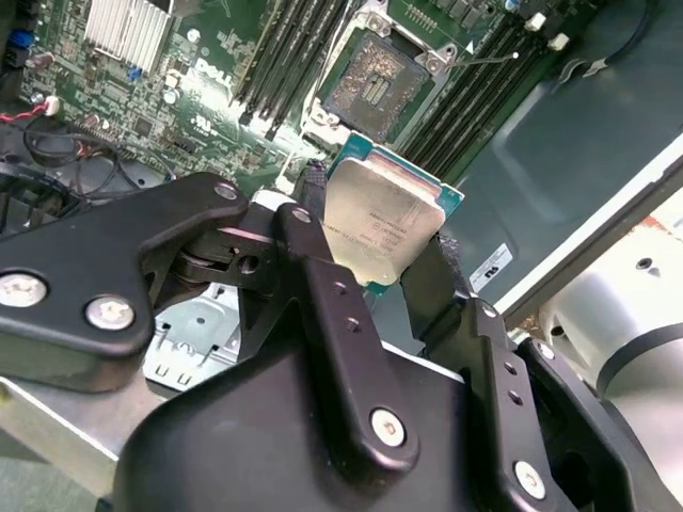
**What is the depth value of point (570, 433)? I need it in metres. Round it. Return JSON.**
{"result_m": 0.09}

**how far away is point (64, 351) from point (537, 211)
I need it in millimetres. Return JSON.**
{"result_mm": 226}

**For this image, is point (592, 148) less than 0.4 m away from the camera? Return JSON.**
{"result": true}

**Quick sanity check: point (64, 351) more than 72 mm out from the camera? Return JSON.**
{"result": false}

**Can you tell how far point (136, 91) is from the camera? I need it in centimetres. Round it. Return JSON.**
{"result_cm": 30}

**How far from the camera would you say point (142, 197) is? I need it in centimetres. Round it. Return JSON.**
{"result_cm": 9}

